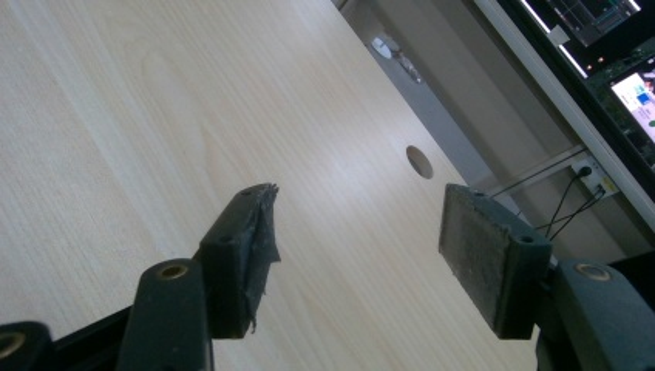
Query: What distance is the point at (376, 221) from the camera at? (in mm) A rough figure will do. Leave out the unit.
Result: 319
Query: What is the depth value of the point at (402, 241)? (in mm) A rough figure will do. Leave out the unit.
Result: 331
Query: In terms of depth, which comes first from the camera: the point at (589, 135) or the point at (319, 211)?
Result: point at (319, 211)
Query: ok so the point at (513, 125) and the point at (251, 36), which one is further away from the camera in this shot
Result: point at (513, 125)
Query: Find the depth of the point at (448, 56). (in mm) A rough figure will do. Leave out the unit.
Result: 1678
